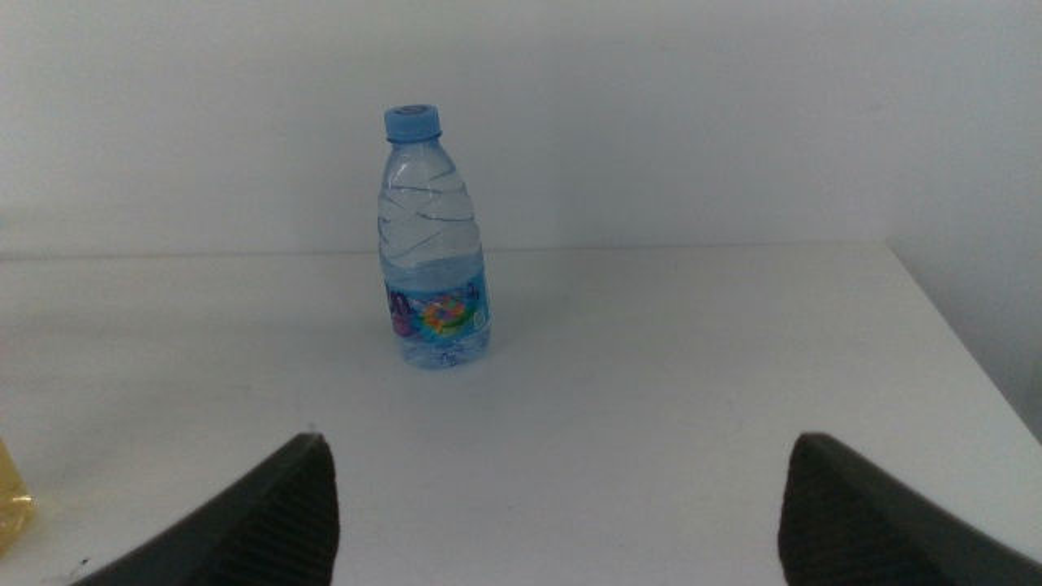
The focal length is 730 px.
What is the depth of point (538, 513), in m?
0.359
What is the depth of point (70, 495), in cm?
39.4
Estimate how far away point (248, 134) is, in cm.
63.6
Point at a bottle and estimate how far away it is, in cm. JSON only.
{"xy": [432, 261], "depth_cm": 45.1}
